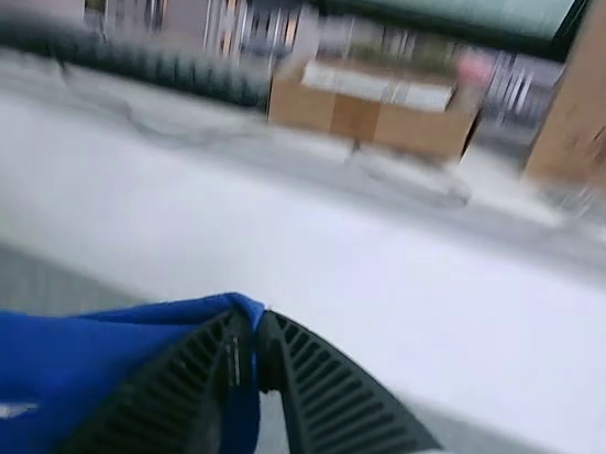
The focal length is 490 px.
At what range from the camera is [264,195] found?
1.627ft

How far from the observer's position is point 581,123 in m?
0.421

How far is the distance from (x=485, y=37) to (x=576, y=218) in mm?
298

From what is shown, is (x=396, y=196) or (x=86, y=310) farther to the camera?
(x=86, y=310)

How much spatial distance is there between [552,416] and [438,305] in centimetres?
15.6

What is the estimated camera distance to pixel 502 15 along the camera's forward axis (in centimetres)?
60.9

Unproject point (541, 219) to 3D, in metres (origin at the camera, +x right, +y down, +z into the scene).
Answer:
(0.194, -0.006, 0.399)

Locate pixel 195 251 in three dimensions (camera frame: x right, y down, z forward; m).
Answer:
(-0.119, 0.027, 0.553)

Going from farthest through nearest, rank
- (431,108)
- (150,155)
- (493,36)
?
(493,36) → (150,155) → (431,108)

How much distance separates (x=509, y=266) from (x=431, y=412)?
0.181 metres

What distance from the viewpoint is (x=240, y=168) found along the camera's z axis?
0.490 meters

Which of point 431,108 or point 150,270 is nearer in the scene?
point 431,108

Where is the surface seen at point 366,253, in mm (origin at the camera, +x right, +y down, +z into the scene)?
(63, 26, 486)

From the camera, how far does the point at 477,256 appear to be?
447mm

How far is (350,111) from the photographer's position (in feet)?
1.462

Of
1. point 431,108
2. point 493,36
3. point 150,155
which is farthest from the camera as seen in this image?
point 493,36

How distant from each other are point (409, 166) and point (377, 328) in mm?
175

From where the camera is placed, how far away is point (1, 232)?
2.072 ft

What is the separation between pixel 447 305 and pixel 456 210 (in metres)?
0.104

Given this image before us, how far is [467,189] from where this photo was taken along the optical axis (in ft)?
1.406

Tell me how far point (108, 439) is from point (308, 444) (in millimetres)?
33

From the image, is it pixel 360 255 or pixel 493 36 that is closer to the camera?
pixel 360 255

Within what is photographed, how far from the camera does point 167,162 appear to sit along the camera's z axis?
1.694 feet
